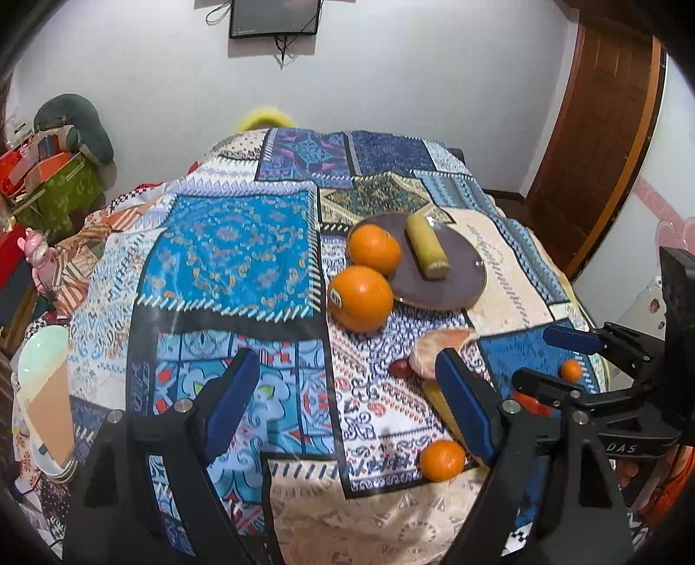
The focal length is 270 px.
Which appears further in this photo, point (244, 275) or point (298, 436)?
point (244, 275)

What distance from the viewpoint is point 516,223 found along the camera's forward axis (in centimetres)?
46.9

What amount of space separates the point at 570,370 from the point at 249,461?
1.226 feet

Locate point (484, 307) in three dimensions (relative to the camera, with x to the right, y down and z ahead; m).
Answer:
(0.176, 0.036, 0.314)

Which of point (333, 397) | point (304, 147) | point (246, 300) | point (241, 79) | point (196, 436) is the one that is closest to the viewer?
point (196, 436)

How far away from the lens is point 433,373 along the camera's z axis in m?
0.197

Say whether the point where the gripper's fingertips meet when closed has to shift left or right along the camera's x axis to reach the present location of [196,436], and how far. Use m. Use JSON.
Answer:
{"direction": "left", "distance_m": 0.045}

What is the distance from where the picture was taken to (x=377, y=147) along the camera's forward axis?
614 millimetres

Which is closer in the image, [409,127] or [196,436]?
[196,436]

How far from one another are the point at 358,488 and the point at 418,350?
128 mm

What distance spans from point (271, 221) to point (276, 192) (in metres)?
0.089

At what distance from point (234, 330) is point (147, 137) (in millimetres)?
1387

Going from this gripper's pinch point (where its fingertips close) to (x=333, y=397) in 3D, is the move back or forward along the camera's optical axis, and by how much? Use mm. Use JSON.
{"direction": "forward", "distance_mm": 91}

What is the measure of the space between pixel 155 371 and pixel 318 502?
0.202 meters

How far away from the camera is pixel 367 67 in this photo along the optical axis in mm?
1032

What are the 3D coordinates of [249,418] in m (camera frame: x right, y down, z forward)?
(-0.082, 0.115, 0.190)

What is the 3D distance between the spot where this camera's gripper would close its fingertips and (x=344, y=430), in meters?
0.114

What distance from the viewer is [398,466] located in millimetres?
176

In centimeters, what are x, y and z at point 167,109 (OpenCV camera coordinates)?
(-88.5, -83.3, 88.0)

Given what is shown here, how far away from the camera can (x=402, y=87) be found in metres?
1.146

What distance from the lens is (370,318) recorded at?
24.7 cm

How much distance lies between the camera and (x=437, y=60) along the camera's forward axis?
40.87 inches

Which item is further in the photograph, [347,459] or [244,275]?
[244,275]

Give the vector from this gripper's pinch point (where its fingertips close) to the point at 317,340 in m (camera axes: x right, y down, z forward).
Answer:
(-0.030, 0.024, 0.128)

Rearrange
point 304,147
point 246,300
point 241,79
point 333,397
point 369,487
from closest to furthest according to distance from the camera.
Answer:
1. point 369,487
2. point 333,397
3. point 246,300
4. point 304,147
5. point 241,79

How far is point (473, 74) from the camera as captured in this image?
1114 millimetres

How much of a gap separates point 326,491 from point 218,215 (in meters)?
0.373
